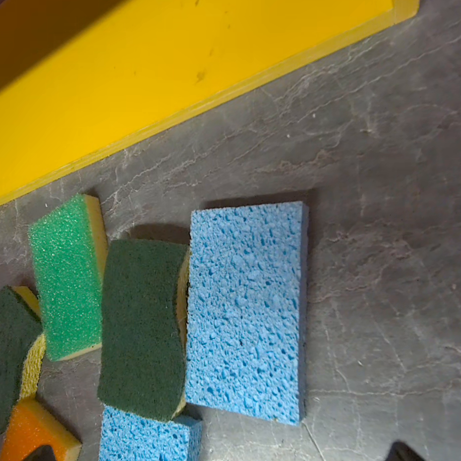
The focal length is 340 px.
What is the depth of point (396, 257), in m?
0.18
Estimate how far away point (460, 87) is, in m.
0.17
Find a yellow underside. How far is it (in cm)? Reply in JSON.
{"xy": [67, 280], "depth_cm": 27.2}
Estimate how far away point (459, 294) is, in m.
0.17
